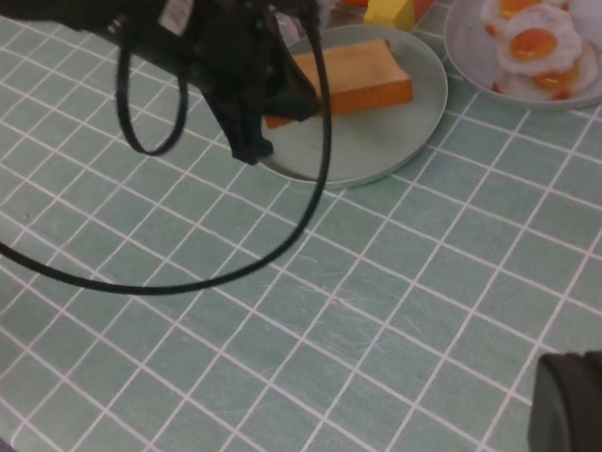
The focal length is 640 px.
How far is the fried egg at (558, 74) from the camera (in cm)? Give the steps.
Real size ≈ 8.2 cm
Opposite edges: (508, 95), (598, 59)
Size in the image = √((598 − 508)² + (95 − 59)²) = 97 px
Distance = focal length × real size / size in the image = 640 × 8.2 / 97 = 54.1 cm
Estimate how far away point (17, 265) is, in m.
0.57
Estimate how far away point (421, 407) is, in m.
0.43
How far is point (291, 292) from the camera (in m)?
0.50
